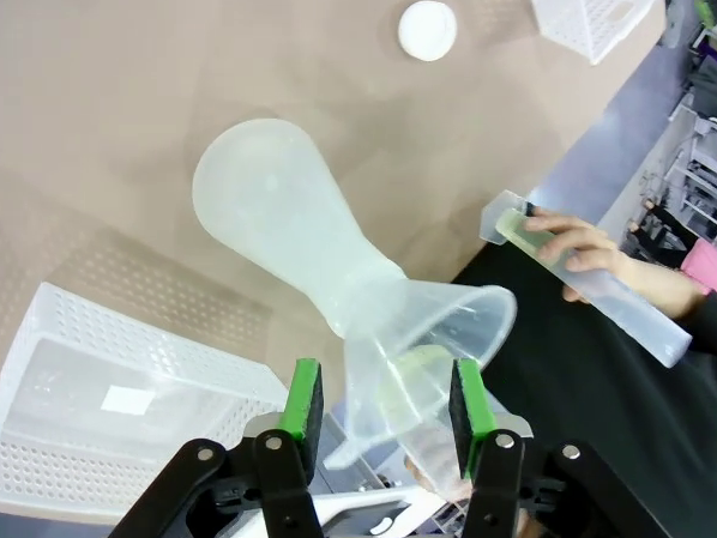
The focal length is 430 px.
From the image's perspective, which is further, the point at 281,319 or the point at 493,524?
the point at 281,319

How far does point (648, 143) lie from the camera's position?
328.7 centimetres

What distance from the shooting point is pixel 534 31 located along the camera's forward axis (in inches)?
15.66

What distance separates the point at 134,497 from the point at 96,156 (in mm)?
357

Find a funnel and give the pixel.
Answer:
(446, 322)

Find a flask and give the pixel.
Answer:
[273, 210]

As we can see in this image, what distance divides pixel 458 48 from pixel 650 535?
0.399 metres

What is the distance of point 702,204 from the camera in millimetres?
4678

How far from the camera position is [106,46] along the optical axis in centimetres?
21.0

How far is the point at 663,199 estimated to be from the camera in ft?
14.883

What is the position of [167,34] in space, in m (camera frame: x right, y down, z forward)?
(-0.121, -0.148, 0.229)

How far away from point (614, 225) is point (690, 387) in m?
4.038

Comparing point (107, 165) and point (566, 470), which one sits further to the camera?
point (107, 165)

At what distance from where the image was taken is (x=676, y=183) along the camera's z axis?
182.59 inches

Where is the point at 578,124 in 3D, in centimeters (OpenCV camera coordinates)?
(31.4, -21.0, 54.7)

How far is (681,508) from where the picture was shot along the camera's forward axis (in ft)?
1.132

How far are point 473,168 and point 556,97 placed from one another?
161mm

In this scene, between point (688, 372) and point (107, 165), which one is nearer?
point (107, 165)

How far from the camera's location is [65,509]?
0.984ft
